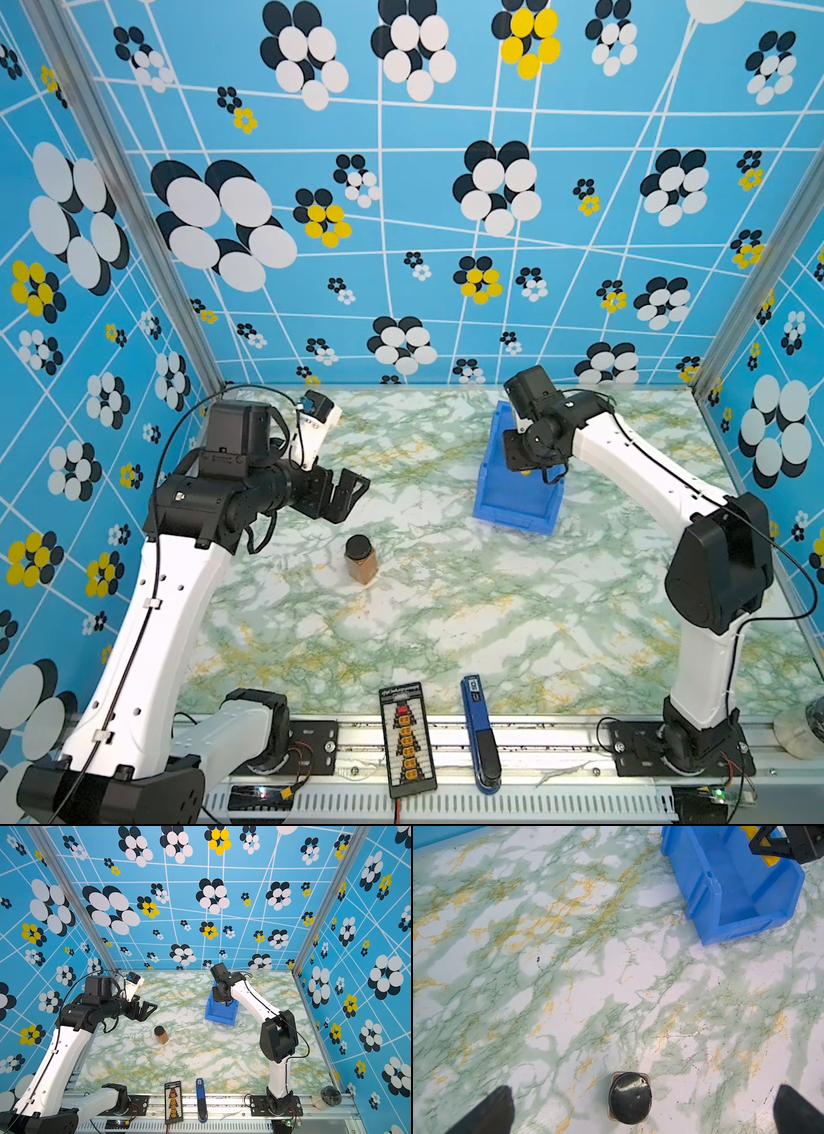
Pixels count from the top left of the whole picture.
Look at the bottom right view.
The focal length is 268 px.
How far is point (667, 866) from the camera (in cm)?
51.9
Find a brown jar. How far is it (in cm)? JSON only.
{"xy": [629, 1099], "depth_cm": 26.4}
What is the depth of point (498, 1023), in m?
0.375
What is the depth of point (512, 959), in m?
0.411
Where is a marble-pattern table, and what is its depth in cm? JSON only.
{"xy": [450, 973], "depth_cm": 39.0}
